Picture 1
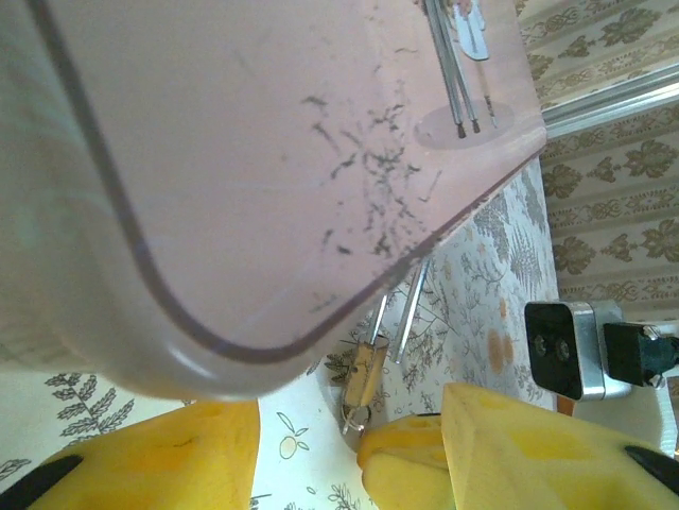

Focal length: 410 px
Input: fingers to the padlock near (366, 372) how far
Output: It measures 3.5 in.
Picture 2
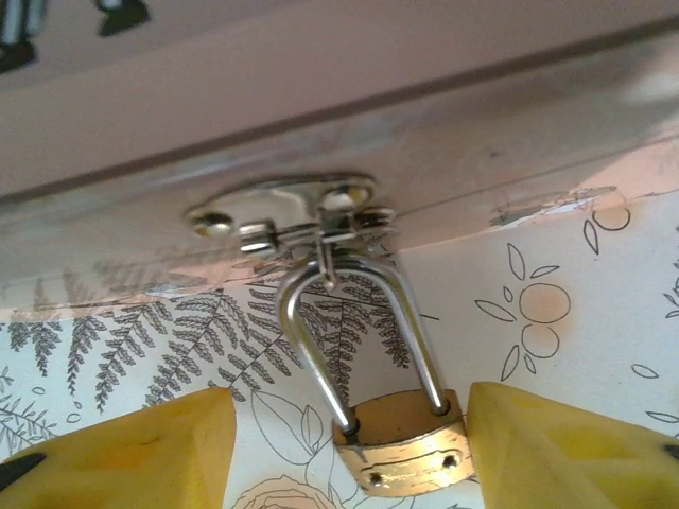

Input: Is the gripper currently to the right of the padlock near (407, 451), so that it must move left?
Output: no
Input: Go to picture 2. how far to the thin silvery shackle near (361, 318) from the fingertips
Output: 1.2 in from the fingertips.
